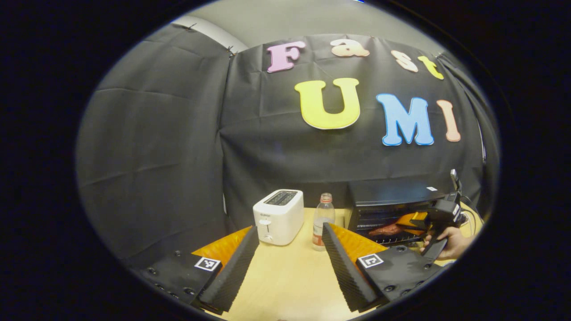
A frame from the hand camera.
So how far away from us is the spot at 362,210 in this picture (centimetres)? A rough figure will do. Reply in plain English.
The spot at 362,210 appears at a camera distance of 33 cm.

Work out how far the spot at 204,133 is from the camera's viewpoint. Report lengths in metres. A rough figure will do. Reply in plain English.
The distance between the lens and the spot at 204,133 is 0.67 m.

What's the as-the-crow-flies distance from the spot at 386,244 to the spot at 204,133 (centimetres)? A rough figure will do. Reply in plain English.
Taking depth into account, the spot at 386,244 and the spot at 204,133 are 100 cm apart.

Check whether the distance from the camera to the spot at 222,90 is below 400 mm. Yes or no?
no

